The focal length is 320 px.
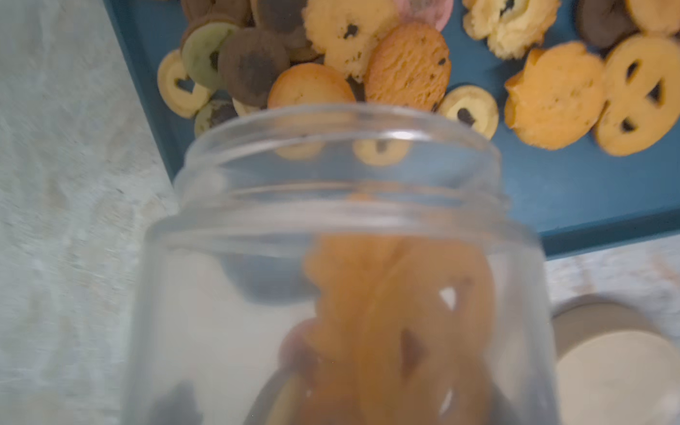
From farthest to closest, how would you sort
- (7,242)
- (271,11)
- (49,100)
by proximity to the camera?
(7,242) > (49,100) > (271,11)

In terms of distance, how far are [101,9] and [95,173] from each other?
0.260 feet

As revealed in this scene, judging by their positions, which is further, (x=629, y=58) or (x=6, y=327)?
(x=6, y=327)

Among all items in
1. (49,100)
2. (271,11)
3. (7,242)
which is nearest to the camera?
(271,11)

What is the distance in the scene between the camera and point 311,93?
13.7 cm

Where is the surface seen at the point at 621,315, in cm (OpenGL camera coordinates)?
(16.3, -5.5, -18.9)

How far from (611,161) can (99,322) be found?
31.1 cm

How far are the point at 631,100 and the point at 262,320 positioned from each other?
18.7cm

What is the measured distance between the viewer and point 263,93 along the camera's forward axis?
14.6 centimetres

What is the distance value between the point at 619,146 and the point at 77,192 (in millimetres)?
287

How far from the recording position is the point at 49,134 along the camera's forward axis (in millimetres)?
173

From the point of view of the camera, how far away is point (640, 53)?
0.464 feet

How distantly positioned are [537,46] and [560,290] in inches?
5.11

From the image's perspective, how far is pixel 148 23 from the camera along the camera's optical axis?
0.154m

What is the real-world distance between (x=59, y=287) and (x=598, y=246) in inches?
12.42

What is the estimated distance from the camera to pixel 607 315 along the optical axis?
0.623 feet

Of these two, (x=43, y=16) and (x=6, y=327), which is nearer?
(x=43, y=16)

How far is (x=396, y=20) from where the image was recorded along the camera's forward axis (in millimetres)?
139

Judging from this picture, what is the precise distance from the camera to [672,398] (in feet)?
0.655

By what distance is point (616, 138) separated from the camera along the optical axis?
0.510 ft

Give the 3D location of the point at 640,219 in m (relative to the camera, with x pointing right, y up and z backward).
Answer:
(0.162, -0.003, -0.175)

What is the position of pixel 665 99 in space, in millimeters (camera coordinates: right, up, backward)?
(150, 49, -149)

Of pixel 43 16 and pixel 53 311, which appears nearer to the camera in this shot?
pixel 43 16
